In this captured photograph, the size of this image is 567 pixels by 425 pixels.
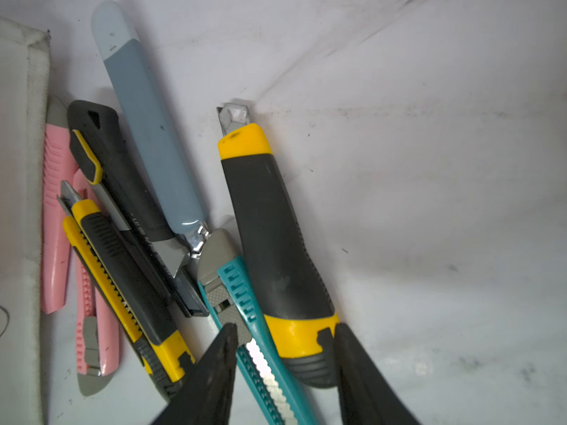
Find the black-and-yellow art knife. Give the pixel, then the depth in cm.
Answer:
(271, 227), 13.1 cm

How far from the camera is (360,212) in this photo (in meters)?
0.133

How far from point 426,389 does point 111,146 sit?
9.01 inches

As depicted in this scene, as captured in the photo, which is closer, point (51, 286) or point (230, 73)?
point (230, 73)

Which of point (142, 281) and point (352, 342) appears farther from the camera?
point (142, 281)

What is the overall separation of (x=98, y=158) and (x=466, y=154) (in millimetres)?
215

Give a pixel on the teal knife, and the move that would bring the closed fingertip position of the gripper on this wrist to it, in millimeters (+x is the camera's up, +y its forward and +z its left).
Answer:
[236, 290], offset (4, 47, 29)

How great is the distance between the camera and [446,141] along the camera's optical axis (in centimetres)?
11.9

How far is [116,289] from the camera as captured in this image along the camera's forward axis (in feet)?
0.526

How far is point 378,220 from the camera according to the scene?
0.429 feet

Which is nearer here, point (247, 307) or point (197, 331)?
point (247, 307)

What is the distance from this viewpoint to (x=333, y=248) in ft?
0.456

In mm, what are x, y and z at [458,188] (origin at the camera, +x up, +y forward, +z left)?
(12, 120, -88)

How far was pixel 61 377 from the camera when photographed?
204 mm

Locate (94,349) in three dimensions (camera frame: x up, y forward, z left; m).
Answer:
(-0.092, 0.174, 0.136)

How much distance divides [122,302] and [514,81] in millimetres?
250

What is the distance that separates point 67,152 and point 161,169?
8.8cm

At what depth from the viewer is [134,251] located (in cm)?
16.1

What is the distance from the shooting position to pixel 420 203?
0.125 metres
